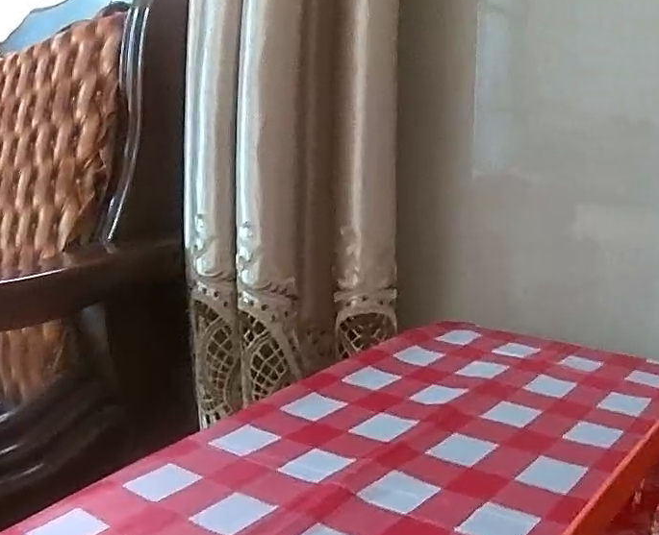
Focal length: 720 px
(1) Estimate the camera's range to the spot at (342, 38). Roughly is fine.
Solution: 60 cm, roughly.
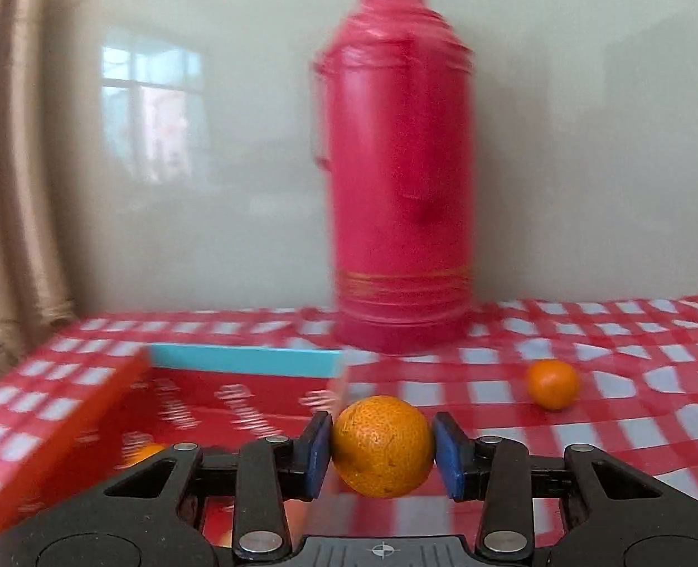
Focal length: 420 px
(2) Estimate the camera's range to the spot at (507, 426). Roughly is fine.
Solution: 25 cm, roughly.
